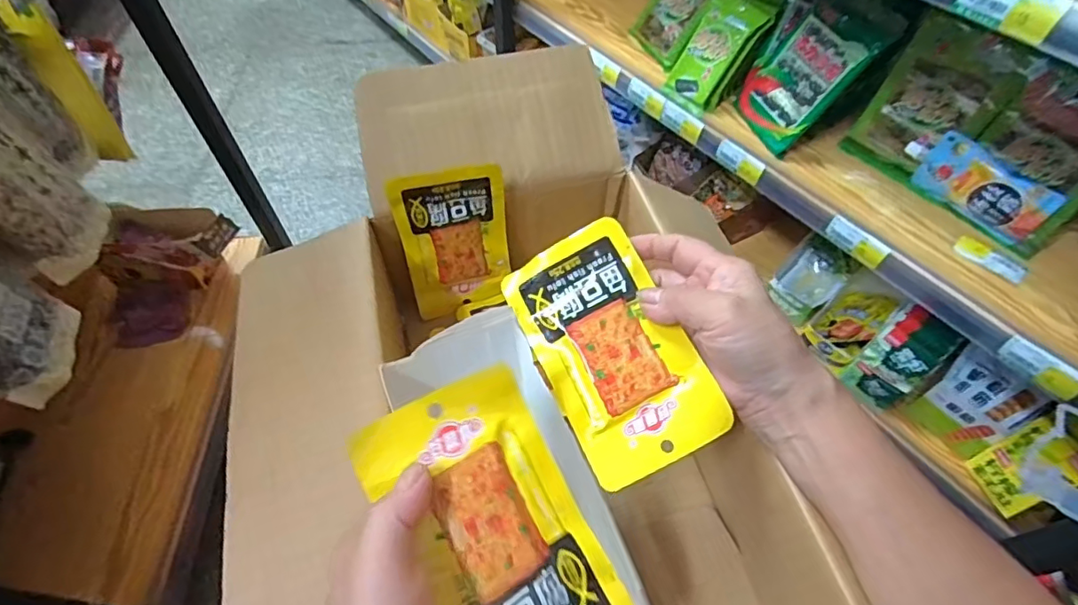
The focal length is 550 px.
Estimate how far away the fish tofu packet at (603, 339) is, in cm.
34.1
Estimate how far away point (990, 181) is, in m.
0.681
